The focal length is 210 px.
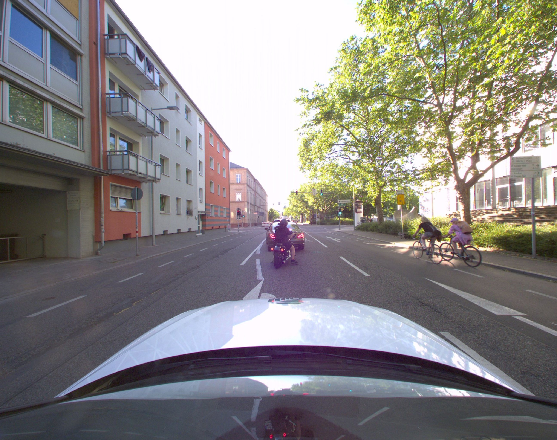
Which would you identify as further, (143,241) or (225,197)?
(225,197)

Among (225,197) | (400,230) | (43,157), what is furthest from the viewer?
(225,197)

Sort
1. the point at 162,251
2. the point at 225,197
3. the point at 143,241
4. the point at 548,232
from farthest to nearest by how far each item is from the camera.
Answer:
the point at 225,197 > the point at 143,241 > the point at 162,251 > the point at 548,232

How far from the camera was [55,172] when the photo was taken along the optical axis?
791 cm

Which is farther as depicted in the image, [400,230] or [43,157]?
[400,230]

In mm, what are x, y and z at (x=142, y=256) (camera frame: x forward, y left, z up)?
(9641, 6474, -1713)

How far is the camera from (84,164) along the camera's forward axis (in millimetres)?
9125

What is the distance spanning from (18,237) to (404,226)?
2060 centimetres

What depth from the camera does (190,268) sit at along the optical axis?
7121 mm

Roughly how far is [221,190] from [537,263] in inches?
1078

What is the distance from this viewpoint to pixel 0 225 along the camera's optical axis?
9.12m

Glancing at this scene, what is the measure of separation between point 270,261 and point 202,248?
7.42 meters

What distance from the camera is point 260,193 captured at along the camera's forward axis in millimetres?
73488

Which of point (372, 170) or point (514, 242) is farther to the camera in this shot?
point (372, 170)

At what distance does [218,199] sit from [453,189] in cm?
2301

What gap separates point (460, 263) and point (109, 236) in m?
14.9

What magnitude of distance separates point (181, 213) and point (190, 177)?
387cm

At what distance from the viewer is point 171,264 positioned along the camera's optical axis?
786cm

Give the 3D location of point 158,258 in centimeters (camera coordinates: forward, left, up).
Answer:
(930, 554, -177)

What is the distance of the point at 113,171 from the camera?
9970mm

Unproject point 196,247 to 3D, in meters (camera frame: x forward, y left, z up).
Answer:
(13.18, 5.44, -1.78)

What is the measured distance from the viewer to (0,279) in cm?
585

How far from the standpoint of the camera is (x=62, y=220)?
905 centimetres
